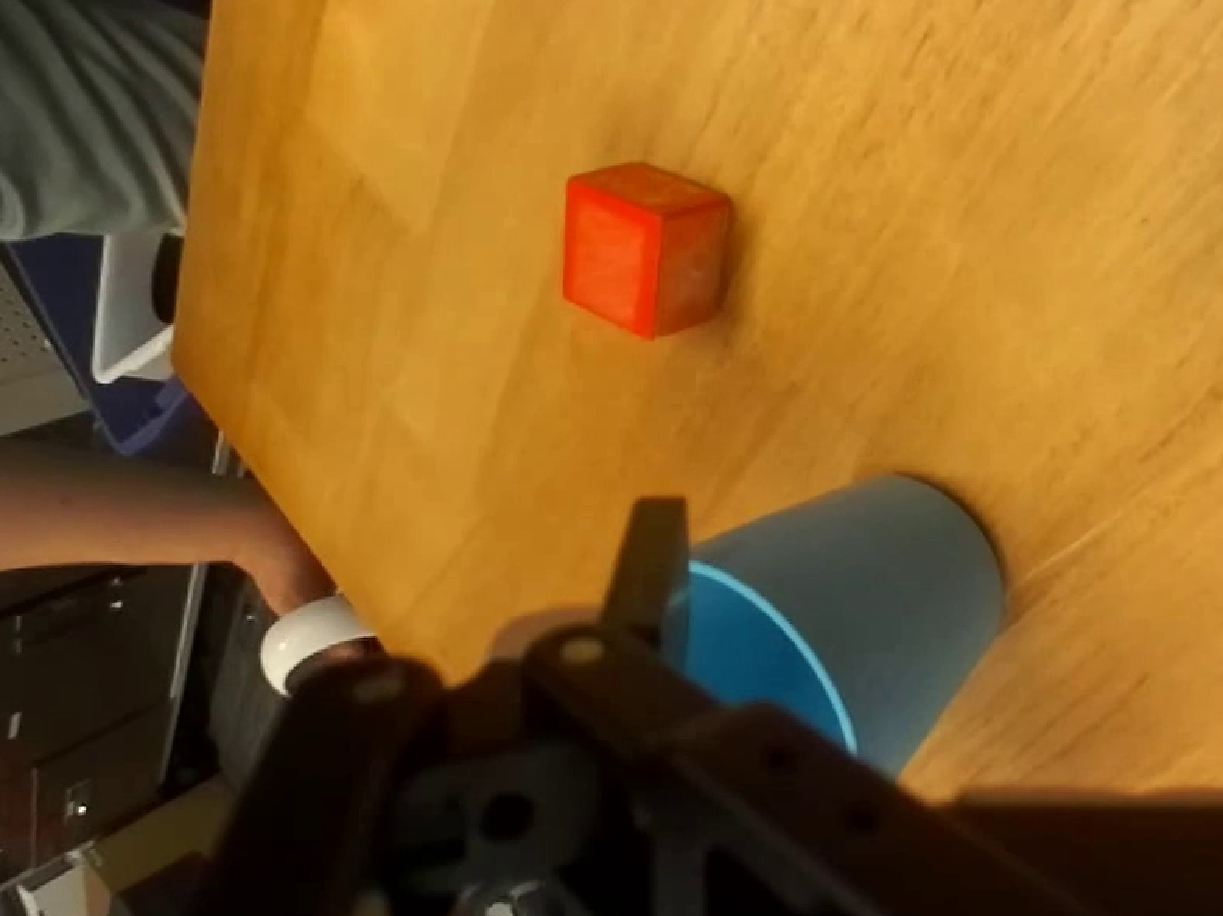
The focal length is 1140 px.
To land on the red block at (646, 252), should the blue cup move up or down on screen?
up
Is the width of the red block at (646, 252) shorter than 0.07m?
yes
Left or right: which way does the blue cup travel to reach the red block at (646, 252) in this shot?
left
